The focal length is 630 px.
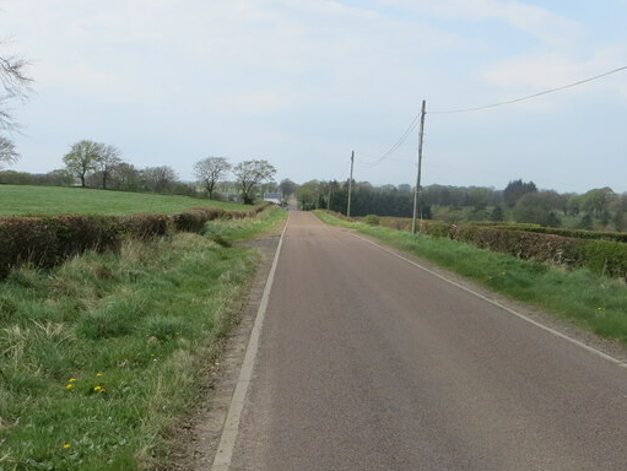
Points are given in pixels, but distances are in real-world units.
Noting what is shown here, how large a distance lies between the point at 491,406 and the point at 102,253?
1265 centimetres

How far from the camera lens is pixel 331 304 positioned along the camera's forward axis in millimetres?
12331

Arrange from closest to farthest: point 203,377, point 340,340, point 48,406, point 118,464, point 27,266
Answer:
point 118,464 → point 48,406 → point 203,377 → point 340,340 → point 27,266

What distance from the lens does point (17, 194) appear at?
67.9 metres

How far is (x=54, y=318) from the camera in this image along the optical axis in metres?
8.60

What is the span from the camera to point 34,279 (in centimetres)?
1108

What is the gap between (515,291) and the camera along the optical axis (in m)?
14.7

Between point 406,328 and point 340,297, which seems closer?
point 406,328

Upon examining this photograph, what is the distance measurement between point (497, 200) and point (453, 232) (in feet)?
117

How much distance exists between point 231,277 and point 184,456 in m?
11.2

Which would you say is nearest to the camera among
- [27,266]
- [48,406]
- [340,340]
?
[48,406]

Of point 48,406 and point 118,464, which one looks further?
point 48,406

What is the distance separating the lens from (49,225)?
13.5m

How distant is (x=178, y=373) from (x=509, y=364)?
13.4 ft

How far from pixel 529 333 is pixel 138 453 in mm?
7296

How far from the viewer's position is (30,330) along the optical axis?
292 inches

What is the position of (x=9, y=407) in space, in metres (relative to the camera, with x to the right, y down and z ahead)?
(-2.60, 1.48, 5.20)

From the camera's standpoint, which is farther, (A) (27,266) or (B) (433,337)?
(A) (27,266)

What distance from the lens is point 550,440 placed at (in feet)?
17.2

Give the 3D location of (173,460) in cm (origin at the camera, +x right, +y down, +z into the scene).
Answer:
(-106, 170, 463)

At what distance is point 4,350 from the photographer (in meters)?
6.81

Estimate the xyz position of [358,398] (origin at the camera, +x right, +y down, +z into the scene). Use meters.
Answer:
(0.45, 1.64, 6.30)

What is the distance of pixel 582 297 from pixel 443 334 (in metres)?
4.66
